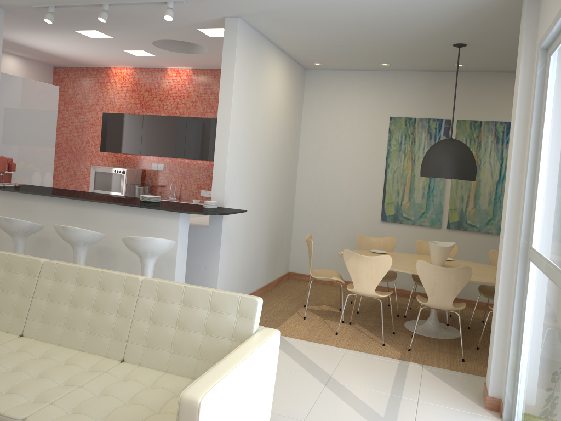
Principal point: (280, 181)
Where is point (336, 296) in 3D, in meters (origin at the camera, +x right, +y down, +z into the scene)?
(0.75, 1.56, 6.57)

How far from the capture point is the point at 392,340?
500 centimetres

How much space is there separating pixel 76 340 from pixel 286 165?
428 cm

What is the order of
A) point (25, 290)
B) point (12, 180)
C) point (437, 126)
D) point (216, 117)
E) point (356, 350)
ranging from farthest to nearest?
1. point (216, 117)
2. point (437, 126)
3. point (12, 180)
4. point (356, 350)
5. point (25, 290)

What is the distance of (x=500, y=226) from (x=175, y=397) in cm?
526

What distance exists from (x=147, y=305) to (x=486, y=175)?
5.12 metres

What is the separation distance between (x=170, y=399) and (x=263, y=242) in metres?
3.82

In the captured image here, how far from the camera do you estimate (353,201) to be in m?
7.12

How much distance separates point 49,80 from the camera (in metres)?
8.88

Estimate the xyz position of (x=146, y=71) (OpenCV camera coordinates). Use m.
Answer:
(-2.30, -1.88, 8.28)

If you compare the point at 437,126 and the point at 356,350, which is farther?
the point at 437,126

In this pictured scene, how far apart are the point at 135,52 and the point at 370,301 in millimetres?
4918

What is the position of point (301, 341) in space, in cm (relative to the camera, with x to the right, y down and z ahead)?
(21, 156, 473)

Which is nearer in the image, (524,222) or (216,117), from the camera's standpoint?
(524,222)

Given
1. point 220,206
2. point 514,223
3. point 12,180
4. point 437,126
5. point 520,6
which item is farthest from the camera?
point 437,126

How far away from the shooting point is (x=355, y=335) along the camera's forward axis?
5057 millimetres

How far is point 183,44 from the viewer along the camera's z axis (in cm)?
697

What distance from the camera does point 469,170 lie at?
5.17 meters

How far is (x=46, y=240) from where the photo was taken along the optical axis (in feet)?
16.5

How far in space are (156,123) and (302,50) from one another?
2.87 m

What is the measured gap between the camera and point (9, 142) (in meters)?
5.89

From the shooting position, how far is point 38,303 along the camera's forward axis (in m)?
3.17

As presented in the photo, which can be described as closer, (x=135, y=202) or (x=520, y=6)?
(x=520, y=6)
